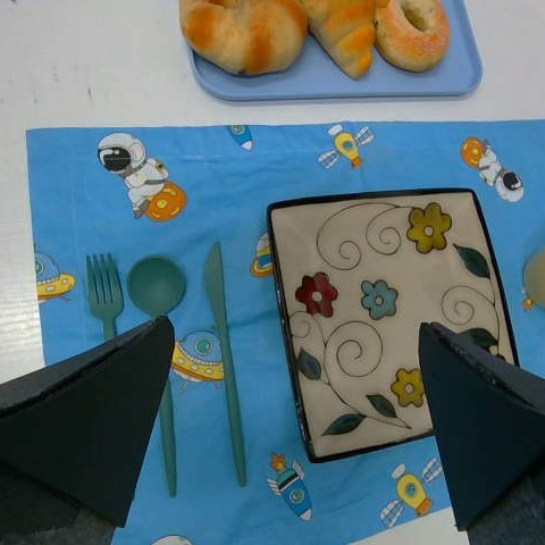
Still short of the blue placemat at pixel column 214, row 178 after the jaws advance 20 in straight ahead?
No.
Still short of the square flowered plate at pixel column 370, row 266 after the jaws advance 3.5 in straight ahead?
Yes.
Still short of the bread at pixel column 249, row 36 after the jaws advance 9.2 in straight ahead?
Yes.
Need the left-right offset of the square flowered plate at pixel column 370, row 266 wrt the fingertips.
2.2 in to the right.
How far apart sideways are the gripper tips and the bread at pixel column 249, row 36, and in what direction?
1.9 in to the left.
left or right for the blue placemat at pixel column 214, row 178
Left.
